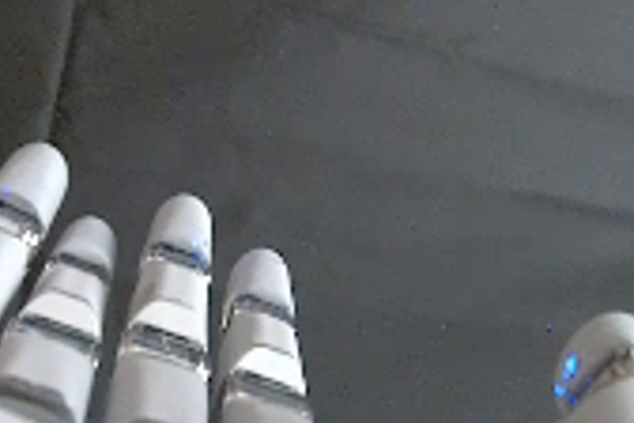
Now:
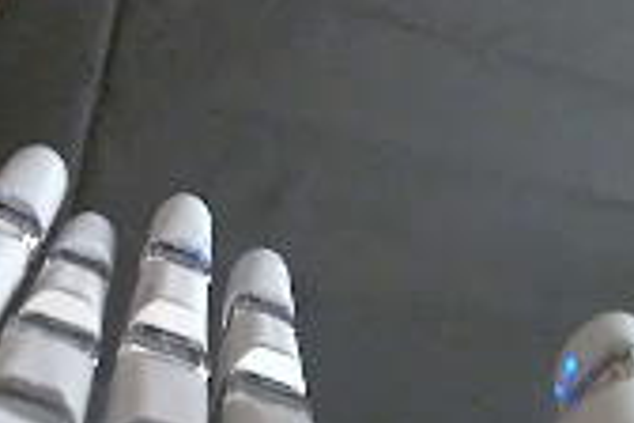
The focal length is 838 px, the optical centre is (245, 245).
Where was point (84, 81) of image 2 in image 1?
[40, 102]
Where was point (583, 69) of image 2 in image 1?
[548, 75]
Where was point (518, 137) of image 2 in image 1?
[486, 146]
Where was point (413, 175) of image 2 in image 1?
[380, 188]
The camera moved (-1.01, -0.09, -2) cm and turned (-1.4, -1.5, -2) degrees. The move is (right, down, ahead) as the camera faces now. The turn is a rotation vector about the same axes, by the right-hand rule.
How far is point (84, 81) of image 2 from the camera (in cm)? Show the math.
In image 1: (40, 102)
Lens distortion: small, but non-square pixels can throw off triangulation
Depth by eye: about 59.8 cm
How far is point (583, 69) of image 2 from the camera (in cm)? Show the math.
In image 1: (548, 75)
Lens distortion: small, but non-square pixels can throw off triangulation
Depth by eye: about 66.7 cm
